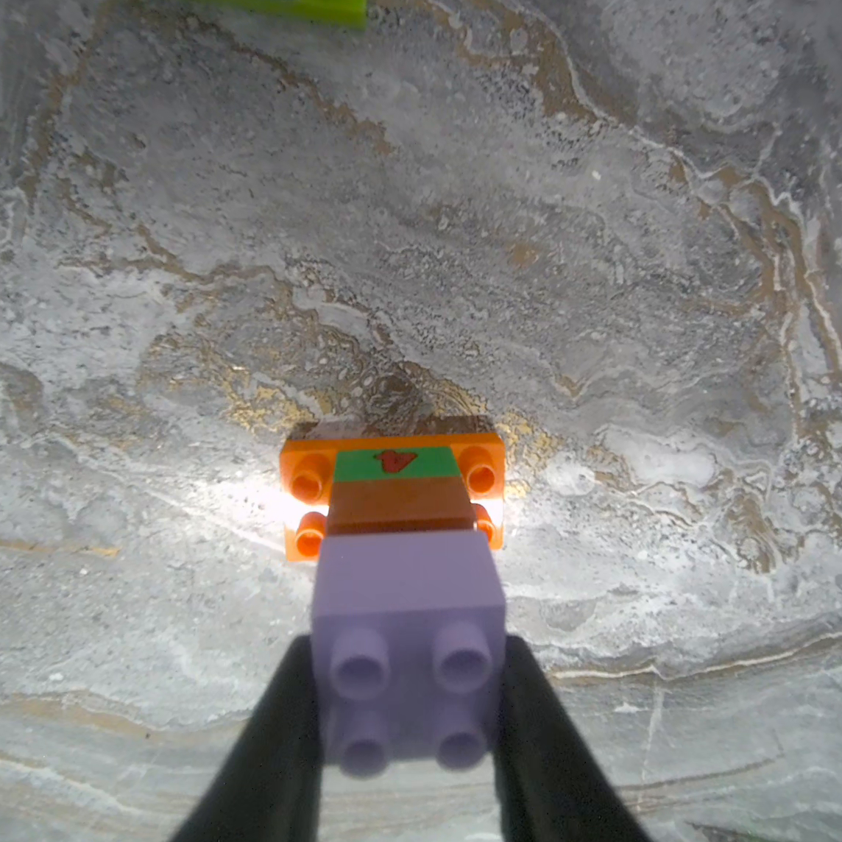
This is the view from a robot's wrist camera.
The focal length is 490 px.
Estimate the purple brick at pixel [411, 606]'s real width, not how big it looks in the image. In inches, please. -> Maybe 1.2 inches.
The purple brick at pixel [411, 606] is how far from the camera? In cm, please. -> Estimated at 7.7 centimetres.
